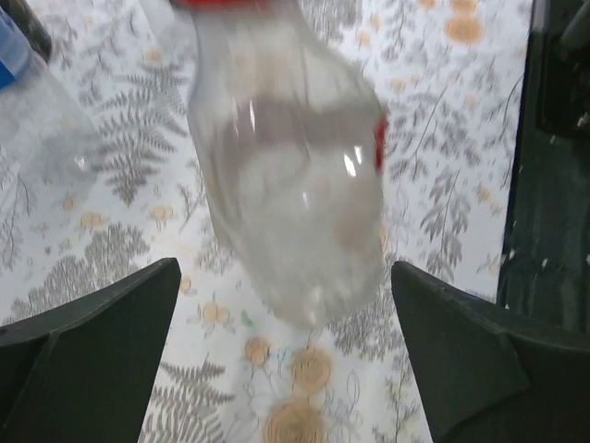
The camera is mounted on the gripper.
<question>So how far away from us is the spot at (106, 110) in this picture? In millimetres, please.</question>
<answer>The camera is 338 millimeters from the spot at (106, 110).</answer>
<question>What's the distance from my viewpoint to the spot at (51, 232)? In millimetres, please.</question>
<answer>Estimated at 289 millimeters.</answer>
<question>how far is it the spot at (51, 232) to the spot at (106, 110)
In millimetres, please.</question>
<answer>Roughly 126 millimeters.</answer>
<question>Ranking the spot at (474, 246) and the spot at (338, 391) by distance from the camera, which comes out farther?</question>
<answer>The spot at (474, 246) is further.</answer>
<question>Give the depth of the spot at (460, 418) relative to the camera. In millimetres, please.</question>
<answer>Maybe 97 millimeters.</answer>
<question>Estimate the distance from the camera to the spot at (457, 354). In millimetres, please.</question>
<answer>Roughly 97 millimeters from the viewpoint.</answer>
